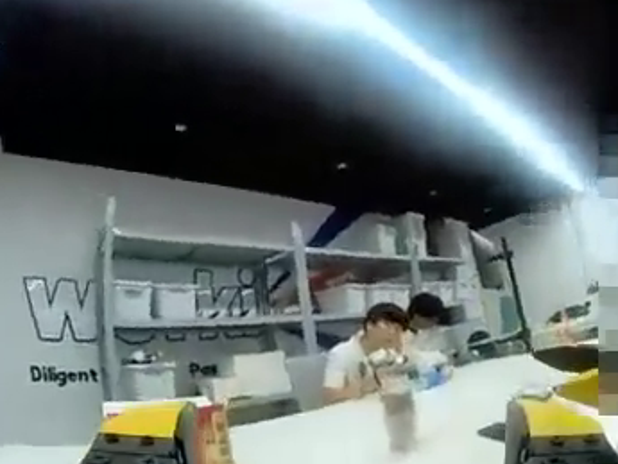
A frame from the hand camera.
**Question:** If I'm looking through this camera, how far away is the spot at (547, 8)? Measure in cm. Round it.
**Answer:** 177 centimeters

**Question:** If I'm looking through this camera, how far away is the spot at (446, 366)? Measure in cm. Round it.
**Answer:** 166 centimeters

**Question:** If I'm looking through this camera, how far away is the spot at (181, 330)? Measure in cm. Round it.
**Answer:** 285 centimeters

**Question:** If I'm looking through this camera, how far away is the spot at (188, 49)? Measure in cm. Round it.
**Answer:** 203 centimeters

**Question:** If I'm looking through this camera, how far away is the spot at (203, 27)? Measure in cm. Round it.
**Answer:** 190 centimeters

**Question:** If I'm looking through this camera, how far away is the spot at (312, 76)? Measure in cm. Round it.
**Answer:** 241 centimeters

